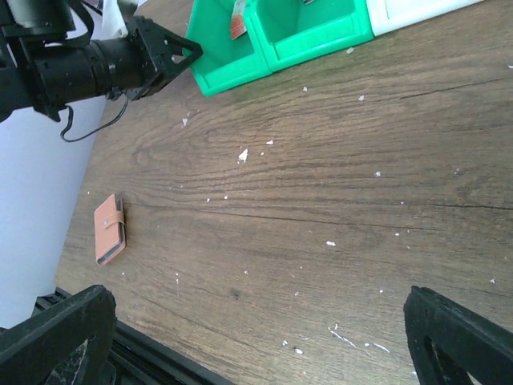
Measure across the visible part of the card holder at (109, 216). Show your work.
Real size ≈ 11.3 cm
Edge pixels: (108, 197), (111, 259)
Apparent size = √((111 - 108)² + (259 - 197)²) = 62 px
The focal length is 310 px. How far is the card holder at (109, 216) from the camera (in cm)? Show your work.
Depth = focal length · real size / apparent size = 310 · 11.3 / 62 = 56.5 cm
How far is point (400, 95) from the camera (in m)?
0.29
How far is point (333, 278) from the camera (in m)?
0.29
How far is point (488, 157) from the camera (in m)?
0.24
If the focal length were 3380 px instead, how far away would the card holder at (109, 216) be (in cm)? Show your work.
Depth = focal length · real size / apparent size = 3380 · 11.3 / 62 = 616.0 cm
